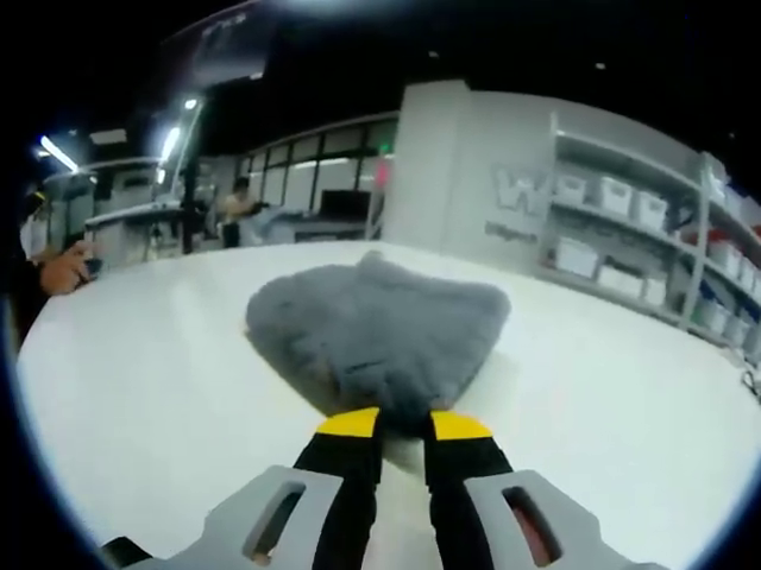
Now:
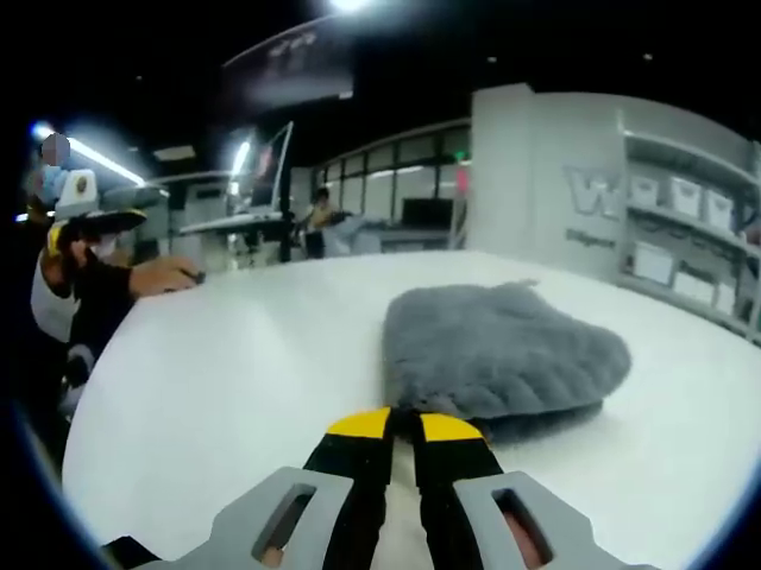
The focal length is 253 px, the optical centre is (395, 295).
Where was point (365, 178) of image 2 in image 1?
[288, 169]
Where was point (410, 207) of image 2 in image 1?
[329, 199]
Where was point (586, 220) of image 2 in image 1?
[508, 215]
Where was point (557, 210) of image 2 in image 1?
[477, 205]
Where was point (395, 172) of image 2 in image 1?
[318, 164]
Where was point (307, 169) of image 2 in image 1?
[232, 157]
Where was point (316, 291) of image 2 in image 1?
[198, 283]
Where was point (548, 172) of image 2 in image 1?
[472, 168]
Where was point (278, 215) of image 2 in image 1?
[176, 204]
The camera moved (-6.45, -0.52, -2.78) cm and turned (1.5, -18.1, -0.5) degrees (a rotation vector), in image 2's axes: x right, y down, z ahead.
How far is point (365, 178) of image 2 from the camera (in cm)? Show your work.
Match in image 1: (288, 169)
Lens distortion: too large to triangulate
Depth ≈ 469.8 cm
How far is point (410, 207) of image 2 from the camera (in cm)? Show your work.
Match in image 1: (329, 199)
Lens distortion: too large to triangulate
Depth ≈ 346.3 cm
